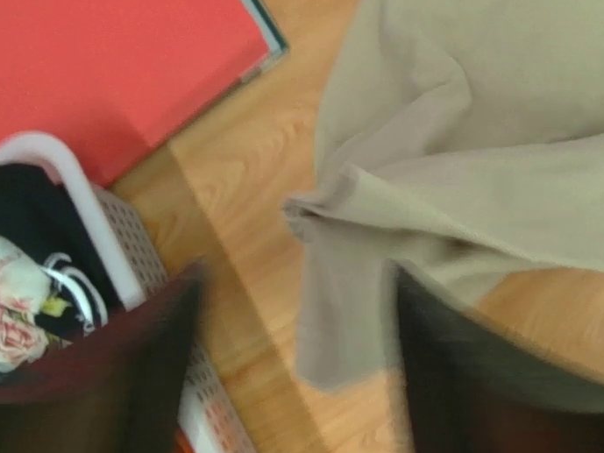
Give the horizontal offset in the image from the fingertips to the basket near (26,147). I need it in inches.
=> About 6.4 inches left.
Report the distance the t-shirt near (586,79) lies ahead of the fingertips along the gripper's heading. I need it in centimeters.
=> Approx. 19.9 centimeters.
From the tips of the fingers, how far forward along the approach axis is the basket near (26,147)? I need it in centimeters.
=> 15.9 centimeters along the approach axis.
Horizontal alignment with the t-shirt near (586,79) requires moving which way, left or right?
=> Going by the photo, right.
